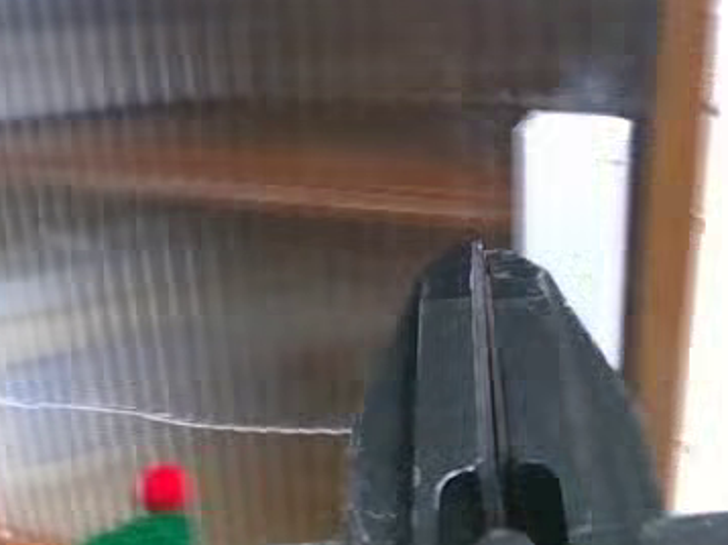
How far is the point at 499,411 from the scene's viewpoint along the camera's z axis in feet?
0.244

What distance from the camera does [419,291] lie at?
0.089 m

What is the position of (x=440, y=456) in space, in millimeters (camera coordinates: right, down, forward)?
(7, 16, 70)

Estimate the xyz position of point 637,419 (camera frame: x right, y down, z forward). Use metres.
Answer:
(0.025, 0.014, 0.074)

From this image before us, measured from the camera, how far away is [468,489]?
0.229 ft

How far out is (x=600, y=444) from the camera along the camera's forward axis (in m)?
0.070

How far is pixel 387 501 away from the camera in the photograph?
0.223 feet

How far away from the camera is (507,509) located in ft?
0.234

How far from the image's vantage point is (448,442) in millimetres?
71

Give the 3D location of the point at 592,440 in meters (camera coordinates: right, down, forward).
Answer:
(0.020, 0.015, 0.071)

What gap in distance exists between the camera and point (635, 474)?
0.222ft

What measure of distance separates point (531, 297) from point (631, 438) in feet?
0.068

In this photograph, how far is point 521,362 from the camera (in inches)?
3.10
